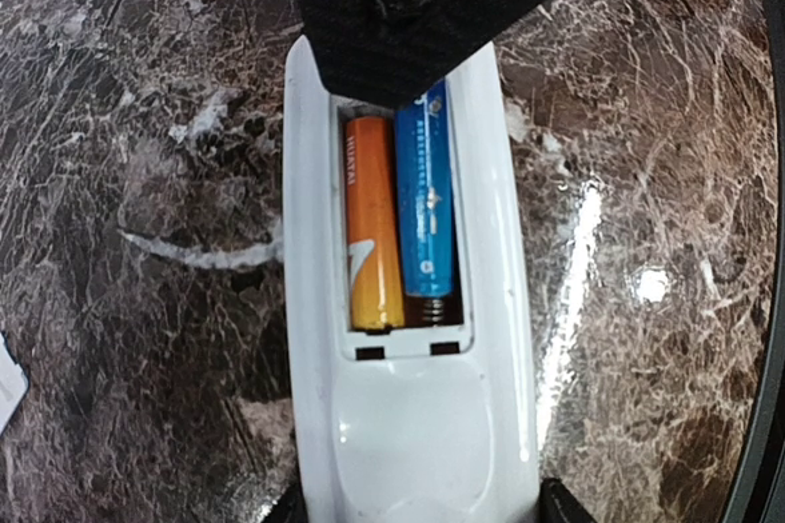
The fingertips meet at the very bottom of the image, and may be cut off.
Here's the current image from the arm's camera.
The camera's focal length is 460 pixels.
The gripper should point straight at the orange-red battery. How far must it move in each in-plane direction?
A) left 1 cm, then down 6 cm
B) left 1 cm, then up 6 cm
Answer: B
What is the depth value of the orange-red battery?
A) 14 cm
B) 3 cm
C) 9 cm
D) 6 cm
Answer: C
